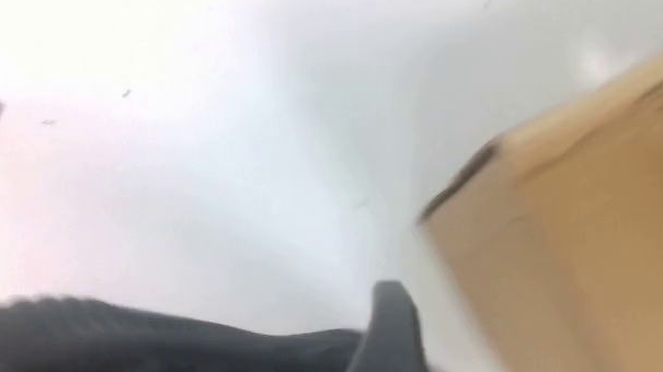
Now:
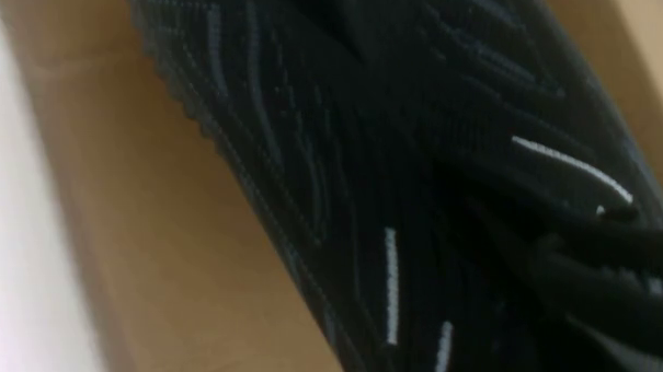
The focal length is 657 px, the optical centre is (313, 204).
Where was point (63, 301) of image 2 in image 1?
out of view
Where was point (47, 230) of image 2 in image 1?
[467, 343]
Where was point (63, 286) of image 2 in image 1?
out of view
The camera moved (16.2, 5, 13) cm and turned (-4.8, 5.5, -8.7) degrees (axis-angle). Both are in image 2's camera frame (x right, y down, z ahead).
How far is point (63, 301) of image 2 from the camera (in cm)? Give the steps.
Same point in image 1: out of view, so can't triangulate
Depth by eye ≈ 28.8 cm
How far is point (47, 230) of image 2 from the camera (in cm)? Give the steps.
Same point in image 1: (467, 343)
Lens distortion: small
With the camera's turn undone = (467, 343) rotated by (4.8, -5.5, 8.7) degrees = (382, 301)
Disparity in x = 382 − 47 = 335 px
Pixels from centre = 382 − 313 = 69 px
Depth = (focal length × move right − pixels from centre × move ahead) / disparity = (657 × 16.2 − 69 × 13) / 335 = (10643.4 − 897) / 335 = 9746.4 / 335 = 29.1 cm
